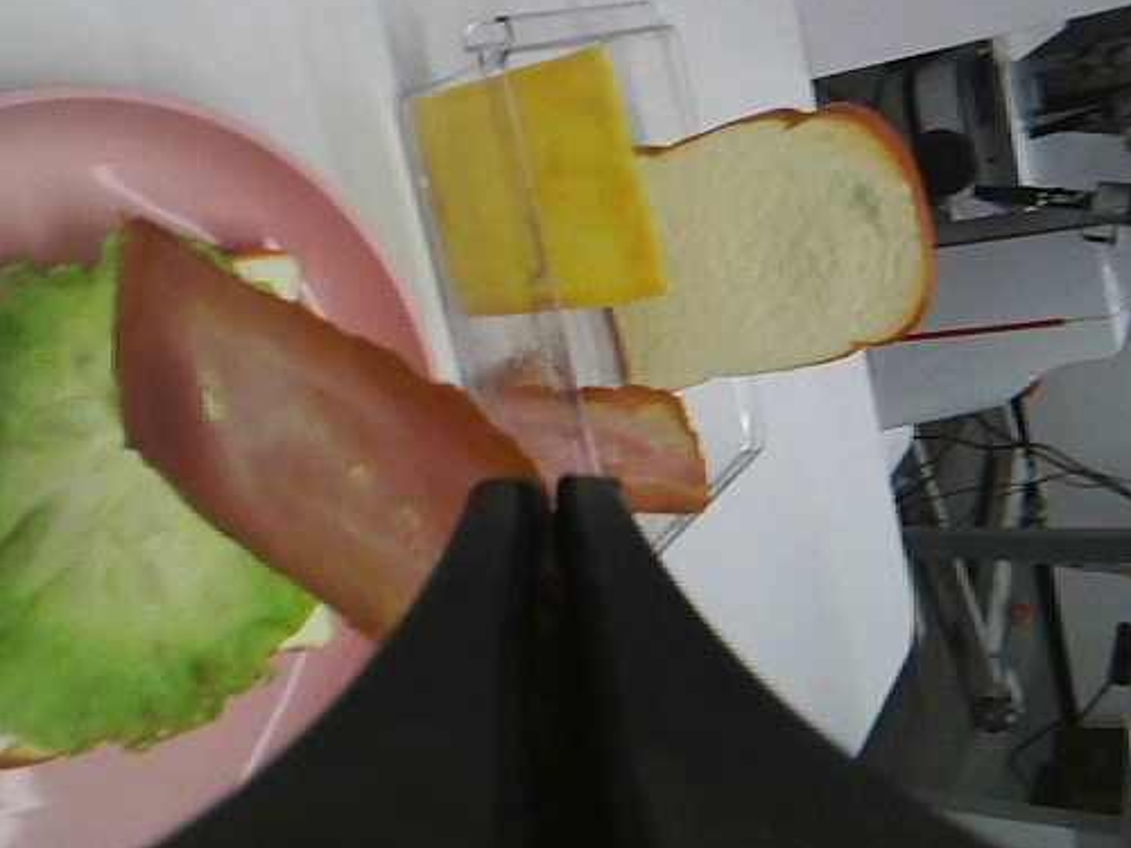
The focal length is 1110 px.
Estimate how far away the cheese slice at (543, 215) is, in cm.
36.2
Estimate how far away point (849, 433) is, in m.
0.711
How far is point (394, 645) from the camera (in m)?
0.084
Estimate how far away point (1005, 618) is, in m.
3.332
